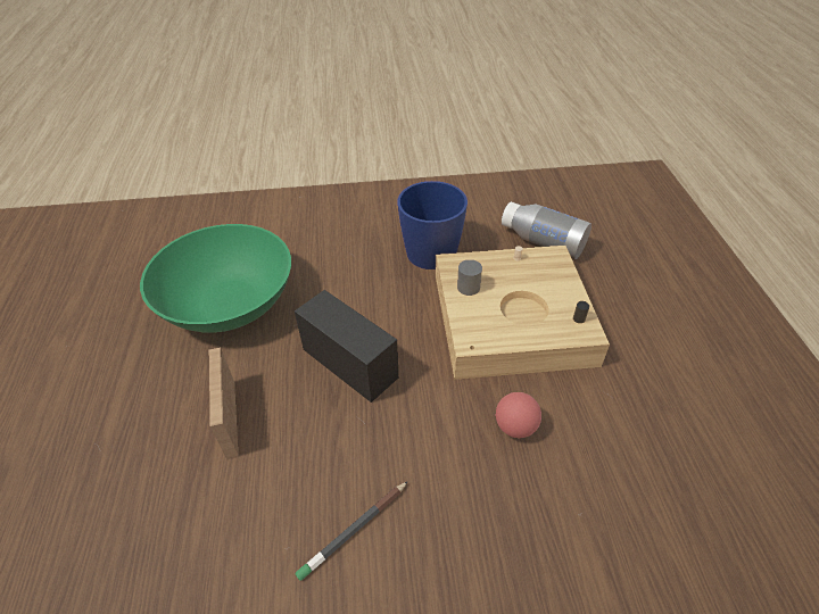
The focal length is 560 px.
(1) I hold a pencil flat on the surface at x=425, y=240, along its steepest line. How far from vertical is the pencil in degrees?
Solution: 6
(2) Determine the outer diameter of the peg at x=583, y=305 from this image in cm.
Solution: 1.2
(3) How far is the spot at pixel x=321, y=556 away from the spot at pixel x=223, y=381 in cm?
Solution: 17.0
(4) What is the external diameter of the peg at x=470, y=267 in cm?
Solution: 2.4
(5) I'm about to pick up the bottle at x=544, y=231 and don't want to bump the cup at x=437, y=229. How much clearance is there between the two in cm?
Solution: 5.9
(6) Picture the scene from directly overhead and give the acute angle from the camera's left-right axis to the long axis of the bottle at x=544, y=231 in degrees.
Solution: 34
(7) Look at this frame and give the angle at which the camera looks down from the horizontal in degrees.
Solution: 46
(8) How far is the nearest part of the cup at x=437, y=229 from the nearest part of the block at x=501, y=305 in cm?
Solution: 0.8
